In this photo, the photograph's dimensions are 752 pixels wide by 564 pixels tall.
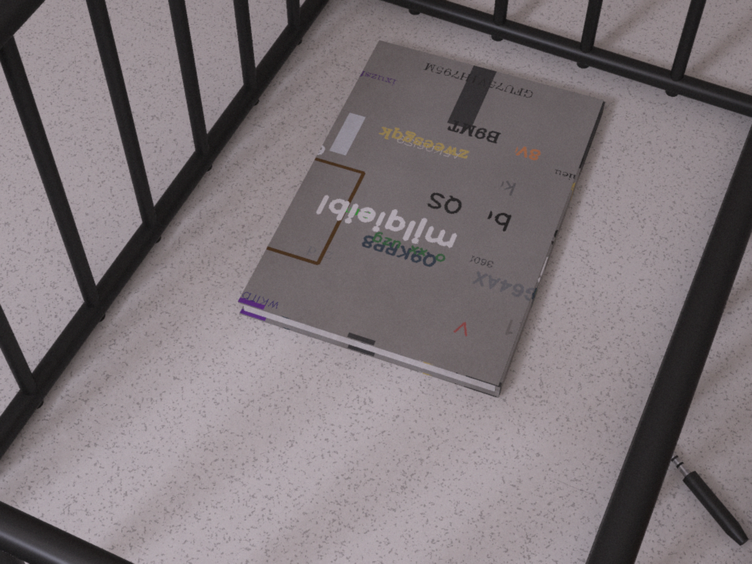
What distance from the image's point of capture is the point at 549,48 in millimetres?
639

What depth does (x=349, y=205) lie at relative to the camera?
57.4 centimetres

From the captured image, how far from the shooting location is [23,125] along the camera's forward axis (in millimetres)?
439

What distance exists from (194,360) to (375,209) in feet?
0.373

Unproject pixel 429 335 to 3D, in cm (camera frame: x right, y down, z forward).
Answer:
(2.4, 2.4, 53.1)

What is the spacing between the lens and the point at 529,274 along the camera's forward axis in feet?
1.805

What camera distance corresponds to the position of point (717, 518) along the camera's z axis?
19.15 inches

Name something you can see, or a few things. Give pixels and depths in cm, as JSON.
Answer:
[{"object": "plug", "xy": [711, 502], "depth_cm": 48.8}]

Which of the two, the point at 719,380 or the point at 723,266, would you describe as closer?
the point at 723,266

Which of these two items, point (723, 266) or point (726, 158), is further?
point (726, 158)

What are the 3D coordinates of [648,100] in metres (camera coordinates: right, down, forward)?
(0.144, -0.096, 0.629)

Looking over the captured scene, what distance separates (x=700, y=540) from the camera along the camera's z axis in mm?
486

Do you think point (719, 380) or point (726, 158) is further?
point (726, 158)

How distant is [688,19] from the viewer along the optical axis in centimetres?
58.8

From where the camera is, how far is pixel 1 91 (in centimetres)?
63.1

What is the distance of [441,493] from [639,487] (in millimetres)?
205

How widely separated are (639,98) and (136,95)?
267 millimetres

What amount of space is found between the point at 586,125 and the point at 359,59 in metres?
0.130
